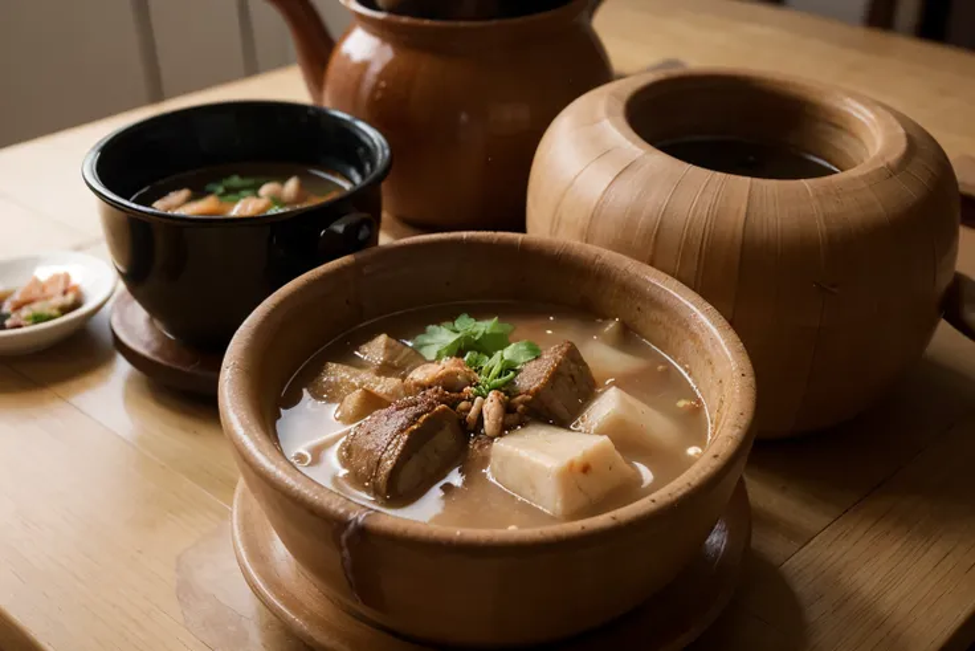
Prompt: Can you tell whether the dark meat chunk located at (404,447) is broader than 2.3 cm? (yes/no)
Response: yes

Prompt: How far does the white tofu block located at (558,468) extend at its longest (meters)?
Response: 0.050 m

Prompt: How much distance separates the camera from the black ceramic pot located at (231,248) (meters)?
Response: 0.628 m

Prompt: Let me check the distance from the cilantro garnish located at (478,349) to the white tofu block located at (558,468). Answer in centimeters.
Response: 9.3 cm

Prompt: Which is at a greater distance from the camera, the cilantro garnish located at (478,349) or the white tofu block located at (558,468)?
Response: the cilantro garnish

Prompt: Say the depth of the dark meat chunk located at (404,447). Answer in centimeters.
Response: 52.4 cm

